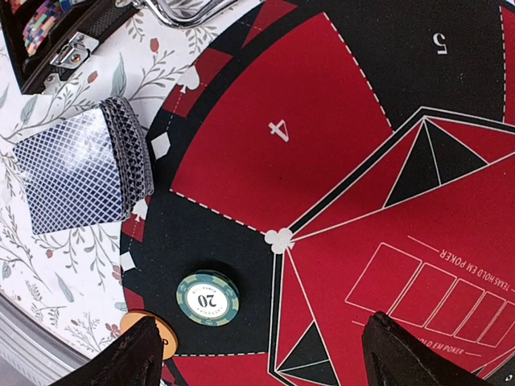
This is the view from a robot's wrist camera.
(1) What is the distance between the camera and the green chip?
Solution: Somewhere near 15.6 cm.
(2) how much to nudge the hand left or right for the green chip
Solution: 3.2 cm to the left.
